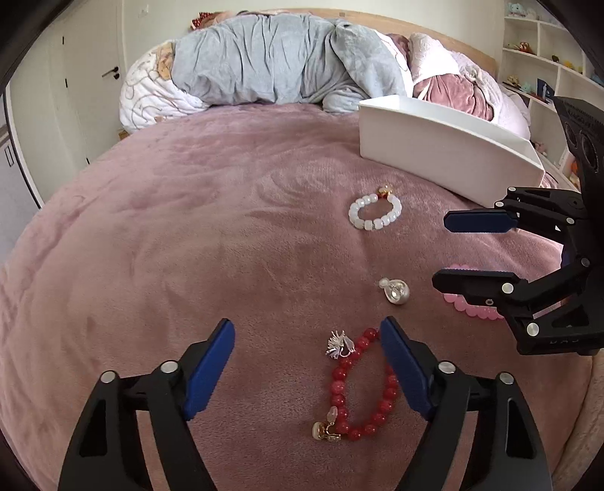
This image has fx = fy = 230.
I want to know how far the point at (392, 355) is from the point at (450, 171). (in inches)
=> Approx. 11.3 inches.
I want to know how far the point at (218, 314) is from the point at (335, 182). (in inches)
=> Approx. 8.7 inches.
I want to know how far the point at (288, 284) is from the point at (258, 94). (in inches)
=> Approx. 30.5 inches.
